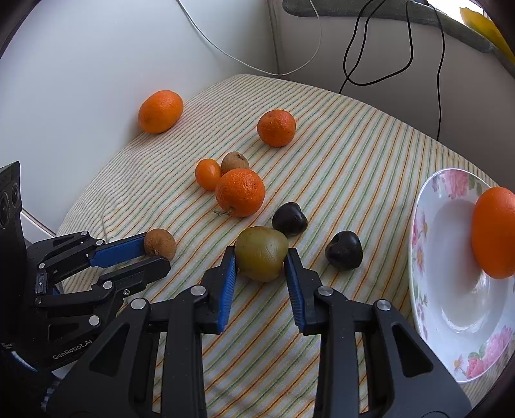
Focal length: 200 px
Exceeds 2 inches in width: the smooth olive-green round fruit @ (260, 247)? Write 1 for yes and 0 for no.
0
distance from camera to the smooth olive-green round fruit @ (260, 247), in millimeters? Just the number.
105
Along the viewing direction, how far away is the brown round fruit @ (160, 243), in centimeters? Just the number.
12.8
